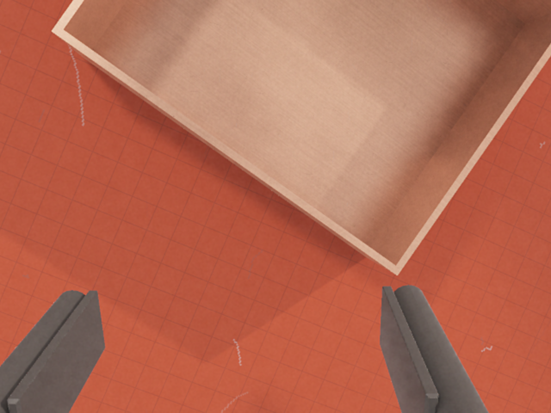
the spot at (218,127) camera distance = 200 millimeters
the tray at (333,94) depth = 204 millimeters
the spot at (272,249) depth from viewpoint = 209 millimeters
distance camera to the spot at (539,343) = 225 millimeters
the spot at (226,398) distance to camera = 211 millimeters
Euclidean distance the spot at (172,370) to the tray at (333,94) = 125 millimeters
